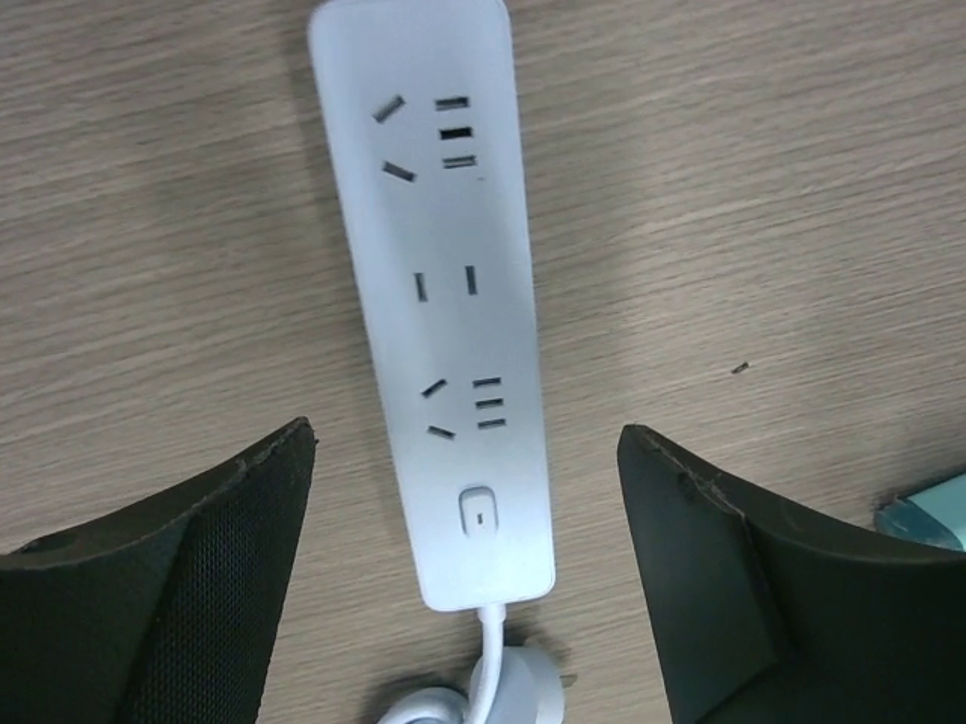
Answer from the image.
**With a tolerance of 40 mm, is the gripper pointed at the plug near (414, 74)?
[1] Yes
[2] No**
2

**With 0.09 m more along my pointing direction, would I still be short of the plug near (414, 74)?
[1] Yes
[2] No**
2

